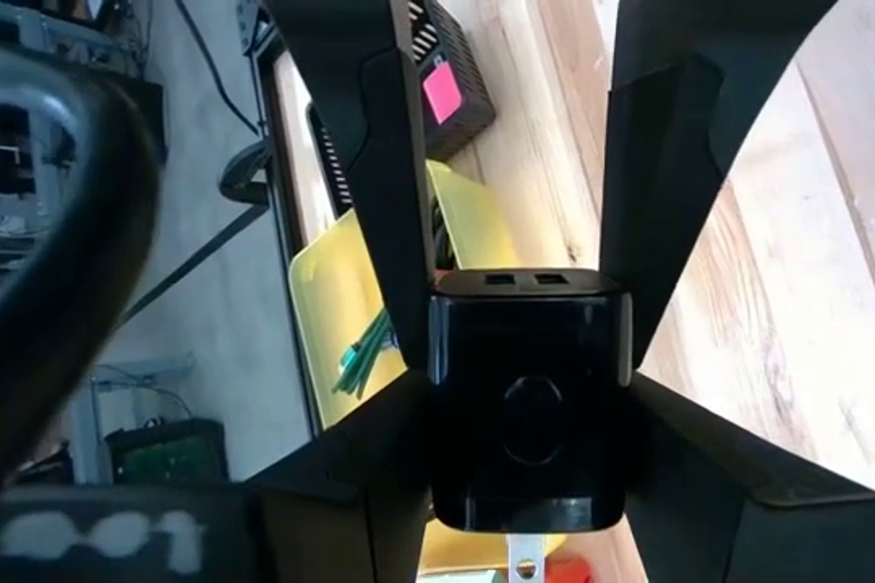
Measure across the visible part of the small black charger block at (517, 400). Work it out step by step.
Physical size ≈ 2.8 cm
Edges: (433, 400), (627, 400)
Size in pixels = 627 − 433 = 194 px
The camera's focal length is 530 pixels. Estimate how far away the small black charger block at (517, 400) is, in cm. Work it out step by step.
Depth = focal length × physical size ÷ size in pixels = 530 × 2.8 ÷ 194 = 7.6 cm
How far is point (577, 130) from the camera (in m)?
0.333
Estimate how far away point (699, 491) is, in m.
0.067
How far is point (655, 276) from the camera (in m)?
0.086
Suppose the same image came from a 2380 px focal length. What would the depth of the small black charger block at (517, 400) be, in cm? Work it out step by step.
Depth = focal length × physical size ÷ size in pixels = 2380 × 2.8 ÷ 194 = 34.4 cm
